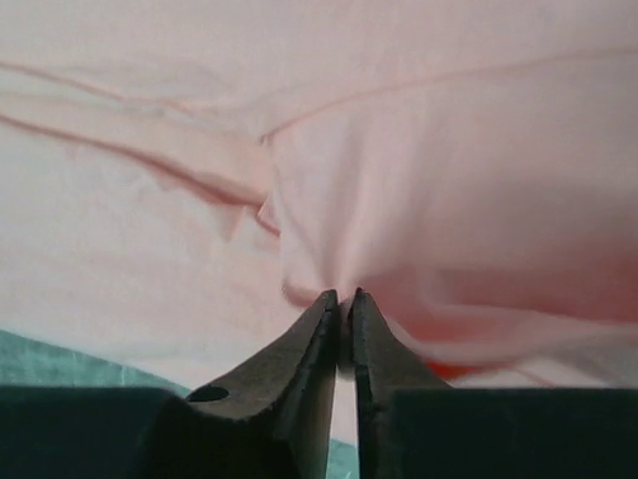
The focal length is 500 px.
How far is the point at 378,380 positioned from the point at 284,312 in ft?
0.374

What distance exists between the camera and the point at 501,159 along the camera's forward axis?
142mm

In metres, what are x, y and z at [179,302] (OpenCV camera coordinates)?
(-0.058, 0.026, 0.215)

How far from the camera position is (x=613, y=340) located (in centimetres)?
14.2

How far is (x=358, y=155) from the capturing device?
156 mm

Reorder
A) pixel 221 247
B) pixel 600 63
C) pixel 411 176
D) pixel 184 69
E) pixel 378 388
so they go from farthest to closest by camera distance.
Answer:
pixel 221 247 → pixel 184 69 → pixel 411 176 → pixel 600 63 → pixel 378 388

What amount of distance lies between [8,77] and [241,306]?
5.02 inches

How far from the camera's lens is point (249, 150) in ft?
0.577

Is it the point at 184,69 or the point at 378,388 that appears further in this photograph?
the point at 184,69

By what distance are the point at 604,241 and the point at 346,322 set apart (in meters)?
0.081

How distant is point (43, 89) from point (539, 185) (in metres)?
0.185

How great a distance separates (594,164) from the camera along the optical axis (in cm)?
13.3

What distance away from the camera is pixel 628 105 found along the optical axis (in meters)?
0.126

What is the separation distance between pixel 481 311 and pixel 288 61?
10.1 cm

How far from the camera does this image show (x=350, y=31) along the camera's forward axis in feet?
0.489

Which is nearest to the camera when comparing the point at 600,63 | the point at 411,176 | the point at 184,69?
the point at 600,63

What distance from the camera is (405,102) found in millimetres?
148

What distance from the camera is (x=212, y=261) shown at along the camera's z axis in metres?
0.200

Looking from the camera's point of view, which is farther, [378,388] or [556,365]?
[556,365]

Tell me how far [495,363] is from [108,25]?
17.5 cm

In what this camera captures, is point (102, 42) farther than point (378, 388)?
Yes

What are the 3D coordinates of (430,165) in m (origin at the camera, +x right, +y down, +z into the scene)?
(0.034, -0.023, 0.149)

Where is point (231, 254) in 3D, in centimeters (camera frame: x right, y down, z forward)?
(-3.3, 0.6, 19.4)
